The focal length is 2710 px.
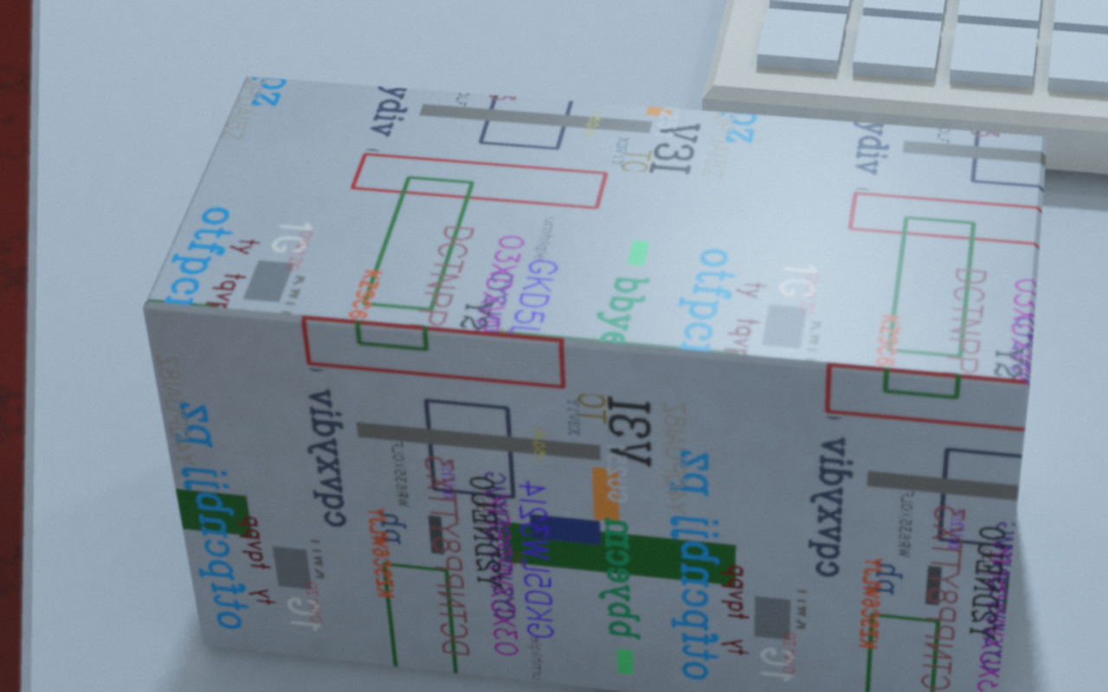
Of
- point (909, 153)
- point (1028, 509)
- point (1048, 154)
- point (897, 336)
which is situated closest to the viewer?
point (897, 336)

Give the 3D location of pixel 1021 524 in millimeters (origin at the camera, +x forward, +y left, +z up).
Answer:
(459, -79, -30)

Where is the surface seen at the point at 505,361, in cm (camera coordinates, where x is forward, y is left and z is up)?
(39.0, 0.7, -0.2)

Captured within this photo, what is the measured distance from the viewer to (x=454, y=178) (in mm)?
416

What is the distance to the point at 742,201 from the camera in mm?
409

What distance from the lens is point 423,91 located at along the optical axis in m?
0.433

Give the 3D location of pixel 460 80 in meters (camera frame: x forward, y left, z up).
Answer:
(0.562, 0.019, 0.055)

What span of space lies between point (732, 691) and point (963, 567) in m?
0.048

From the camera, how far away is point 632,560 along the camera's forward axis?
413 millimetres

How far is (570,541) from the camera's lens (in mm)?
413

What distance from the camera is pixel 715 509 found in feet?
1.322

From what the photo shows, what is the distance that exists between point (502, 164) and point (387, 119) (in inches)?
0.87

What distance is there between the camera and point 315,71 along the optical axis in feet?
1.858

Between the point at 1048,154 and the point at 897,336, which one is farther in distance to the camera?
the point at 1048,154

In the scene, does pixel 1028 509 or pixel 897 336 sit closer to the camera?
pixel 897 336

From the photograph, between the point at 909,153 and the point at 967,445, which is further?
the point at 909,153

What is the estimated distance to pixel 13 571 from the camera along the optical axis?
135.7 cm

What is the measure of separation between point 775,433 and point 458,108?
0.079 meters

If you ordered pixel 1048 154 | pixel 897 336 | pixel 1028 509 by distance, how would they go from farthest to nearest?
pixel 1048 154
pixel 1028 509
pixel 897 336

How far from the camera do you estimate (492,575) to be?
1.381 feet

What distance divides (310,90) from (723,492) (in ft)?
0.314

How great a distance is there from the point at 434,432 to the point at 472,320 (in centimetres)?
2.2

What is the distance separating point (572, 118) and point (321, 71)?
0.496 ft
